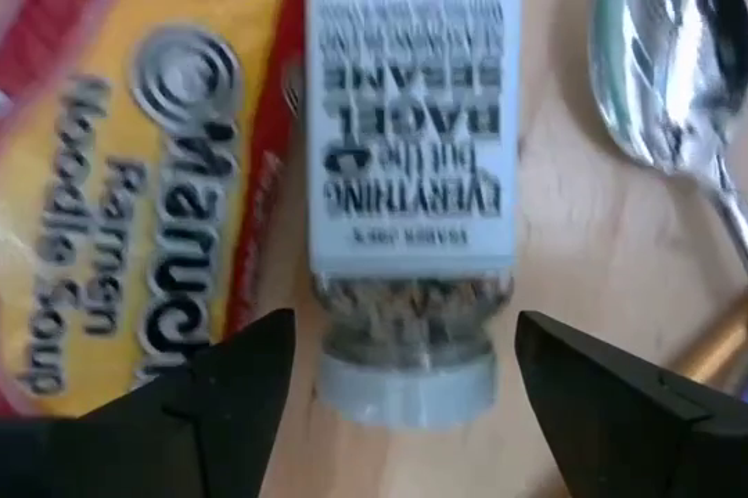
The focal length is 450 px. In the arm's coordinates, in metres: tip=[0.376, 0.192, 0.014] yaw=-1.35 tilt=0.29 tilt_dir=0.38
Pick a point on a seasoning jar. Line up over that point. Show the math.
Seasoning jar: at (413, 154)
Going straight down, the gripper lands at: (410, 328)
Gap right in the picture ≈ 0.000 m
Gap up in the picture ≈ 0.039 m
Picture right, in the arm's axes = (cos(yaw), sin(yaw)) = (cos(-1.35), sin(-1.35)) = (0.219, -0.976)
Picture up, in the arm's axes = (-sin(yaw), cos(yaw)) = (0.976, 0.219)
Move = gap right × picture right + gap up × picture up = 0.000 × (0.219, -0.976) + 0.039 × (0.976, 0.219) = (0.038, 0.009) m
Goal = tip + move = (0.376, 0.192) + (0.038, 0.009) = (0.414, 0.201) m
Length of the move = √(0.038² + 0.009²) = 0.039 m
Lined up already (within 0.02 m)? 0.039 ≥ 0.02, so no
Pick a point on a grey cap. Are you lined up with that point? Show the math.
Grey cap: at (406, 385)
Going straight down, the gripper lands at: (410, 328)
Gap right in the picture ≈ -0.002 m
Gap up in the picture ≈ -0.007 m
Picture right, in the arm's axes = (cos(yaw), sin(yaw)) = (cos(-1.35), sin(-1.35)) = (0.219, -0.976)
Picture up, in the arm's axes = (-sin(yaw), cos(yaw)) = (0.976, 0.219)
Move = gap right × picture right + gap up × picture up = -0.002 × (0.219, -0.976) + (-0.007) × (0.976, 0.219) = (-0.007, 0.000) m
Goal = tip + move = (0.376, 0.192) + (-0.007, 0.000) = (0.369, 0.192) m
Length of the move = √((-0.007)² + 0.000²) = 0.007 m
Lined up (within 0.02 m)? 0.007 < 0.02, so yes
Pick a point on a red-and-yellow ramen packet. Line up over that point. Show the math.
Red-and-yellow ramen packet: at (89, 208)
Going straight down, the gripper lands at: (410, 328)
Gap right in the picture ≈ -0.067 m
Gap up in the picture ≈ 0.028 m
Picture right, in the arm's axes = (cos(yaw), sin(yaw)) = (cos(-1.35), sin(-1.35)) = (0.219, -0.976)
Picture up, in the arm's axes = (-sin(yaw), cos(yaw)) = (0.976, 0.219)
Move = gap right × picture right + gap up × picture up = -0.067 × (0.219, -0.976) + 0.028 × (0.976, 0.219) = (0.013, 0.072) m
Goal = tip + move = (0.376, 0.192) + (0.013, 0.072) = (0.389, 0.264) m
Length of the move = √(0.013² + 0.072²) = 0.073 m
Lined up already (within 0.02 m)? 0.073 ≥ 0.02, so no
